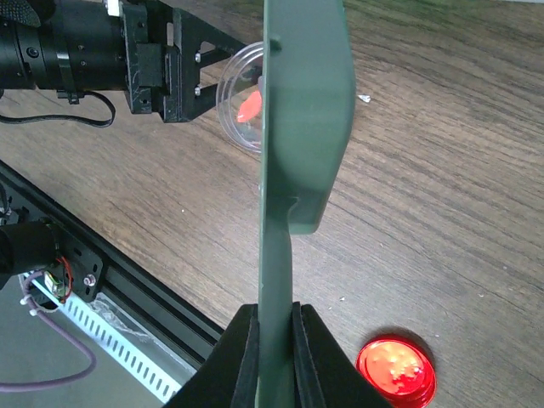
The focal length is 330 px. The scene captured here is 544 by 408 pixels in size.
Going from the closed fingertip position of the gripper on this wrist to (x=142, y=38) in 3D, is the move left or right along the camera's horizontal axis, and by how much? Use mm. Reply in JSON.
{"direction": "left", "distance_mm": 79}

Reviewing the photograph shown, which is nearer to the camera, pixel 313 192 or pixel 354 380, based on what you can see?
pixel 354 380

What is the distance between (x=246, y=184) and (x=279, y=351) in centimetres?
26.3

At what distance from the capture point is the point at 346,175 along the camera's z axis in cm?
29.2

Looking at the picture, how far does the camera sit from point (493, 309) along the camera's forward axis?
257mm

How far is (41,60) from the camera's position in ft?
0.653

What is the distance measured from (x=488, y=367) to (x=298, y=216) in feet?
0.837

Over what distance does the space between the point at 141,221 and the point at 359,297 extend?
0.256 m

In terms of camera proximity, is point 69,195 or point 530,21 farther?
point 69,195

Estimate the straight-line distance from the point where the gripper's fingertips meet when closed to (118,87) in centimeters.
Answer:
21.1

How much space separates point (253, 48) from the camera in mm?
193

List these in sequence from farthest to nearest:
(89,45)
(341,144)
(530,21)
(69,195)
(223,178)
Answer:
(69,195)
(223,178)
(530,21)
(89,45)
(341,144)

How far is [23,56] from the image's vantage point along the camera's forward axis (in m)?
0.194

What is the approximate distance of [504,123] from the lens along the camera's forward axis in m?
0.243

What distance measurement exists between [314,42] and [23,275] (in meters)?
0.566

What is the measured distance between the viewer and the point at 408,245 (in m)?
0.277

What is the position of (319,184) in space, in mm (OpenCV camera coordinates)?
(15, -6, 99)

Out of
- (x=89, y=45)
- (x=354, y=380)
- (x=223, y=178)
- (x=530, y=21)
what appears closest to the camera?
(x=354, y=380)

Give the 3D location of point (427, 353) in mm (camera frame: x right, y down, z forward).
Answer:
(133, 126, 278)

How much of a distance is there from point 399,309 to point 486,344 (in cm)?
6.8

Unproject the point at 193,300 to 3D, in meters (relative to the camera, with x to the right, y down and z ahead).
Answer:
(-0.086, 0.108, 0.369)

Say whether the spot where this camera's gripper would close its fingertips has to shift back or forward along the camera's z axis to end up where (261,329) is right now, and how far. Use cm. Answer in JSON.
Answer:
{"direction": "back", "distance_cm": 2.0}

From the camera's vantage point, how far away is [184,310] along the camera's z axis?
0.373 metres

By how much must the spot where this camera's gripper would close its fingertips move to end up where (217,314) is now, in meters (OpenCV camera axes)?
(-0.059, 0.085, 0.263)

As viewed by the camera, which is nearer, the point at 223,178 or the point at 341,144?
the point at 341,144

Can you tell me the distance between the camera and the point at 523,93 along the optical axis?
9.35 inches

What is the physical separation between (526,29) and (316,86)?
24.9 cm
